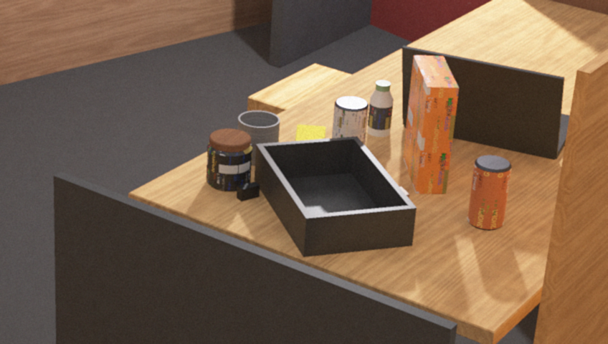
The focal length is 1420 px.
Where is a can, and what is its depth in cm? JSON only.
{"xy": [489, 193], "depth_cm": 250.0}
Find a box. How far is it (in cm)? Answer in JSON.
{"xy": [430, 124], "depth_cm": 259.0}
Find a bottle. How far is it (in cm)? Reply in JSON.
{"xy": [381, 110], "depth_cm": 284.9}
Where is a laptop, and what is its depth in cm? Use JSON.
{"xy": [501, 104], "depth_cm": 278.6}
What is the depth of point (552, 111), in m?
2.748
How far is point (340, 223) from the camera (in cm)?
240.0
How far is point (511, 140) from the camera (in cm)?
283.7
